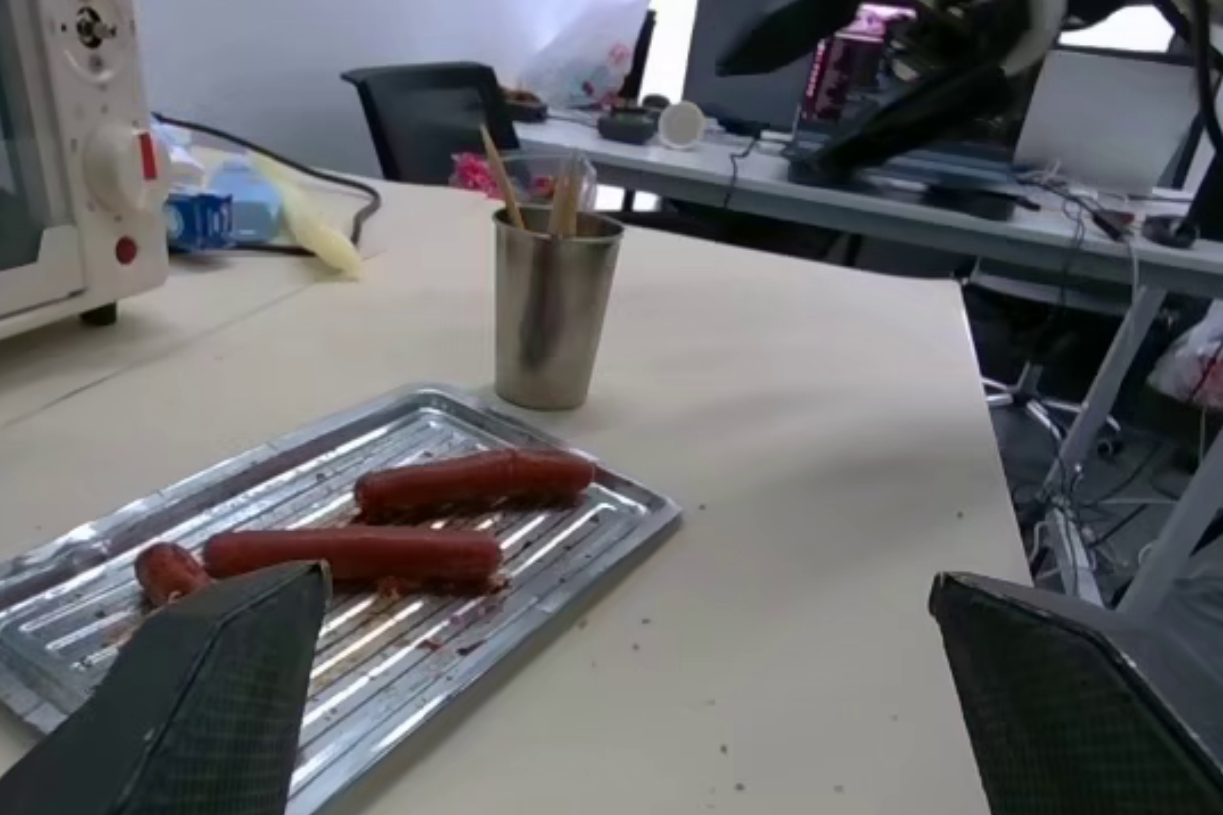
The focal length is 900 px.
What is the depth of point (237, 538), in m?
0.28
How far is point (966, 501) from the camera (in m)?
0.40
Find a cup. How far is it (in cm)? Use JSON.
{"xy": [552, 278], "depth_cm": 41.1}
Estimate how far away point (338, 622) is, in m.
0.27
